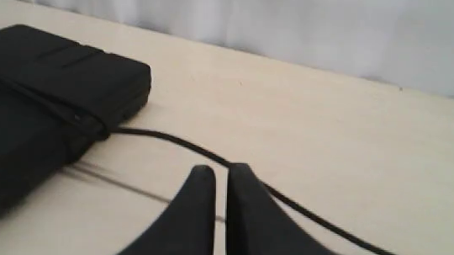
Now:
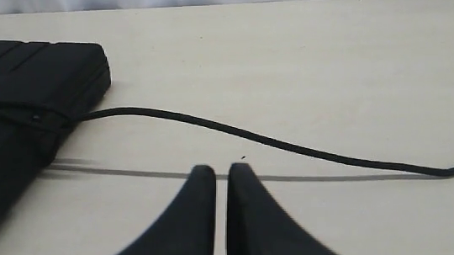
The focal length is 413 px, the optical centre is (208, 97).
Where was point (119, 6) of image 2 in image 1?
[170, 32]
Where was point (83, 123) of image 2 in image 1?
[114, 135]
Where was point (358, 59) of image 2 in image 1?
[388, 147]
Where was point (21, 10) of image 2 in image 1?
[79, 10]
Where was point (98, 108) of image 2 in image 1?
[130, 123]
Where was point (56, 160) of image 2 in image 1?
[80, 162]
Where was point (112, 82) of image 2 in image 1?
[148, 102]
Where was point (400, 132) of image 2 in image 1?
[417, 232]
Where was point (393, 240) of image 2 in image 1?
out of view
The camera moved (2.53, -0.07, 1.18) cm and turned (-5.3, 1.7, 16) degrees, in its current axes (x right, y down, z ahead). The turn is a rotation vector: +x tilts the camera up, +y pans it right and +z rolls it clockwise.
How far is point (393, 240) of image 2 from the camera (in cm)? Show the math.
Match in image 1: out of view, so can't triangulate
Depth ≈ 30.9 cm
